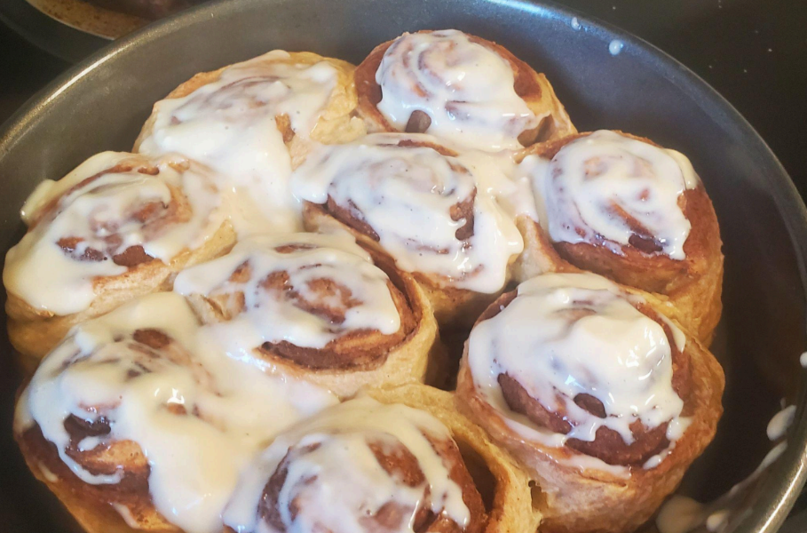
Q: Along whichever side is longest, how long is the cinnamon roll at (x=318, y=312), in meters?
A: 0.080 m
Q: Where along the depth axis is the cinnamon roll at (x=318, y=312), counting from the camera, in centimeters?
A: 26.8 cm
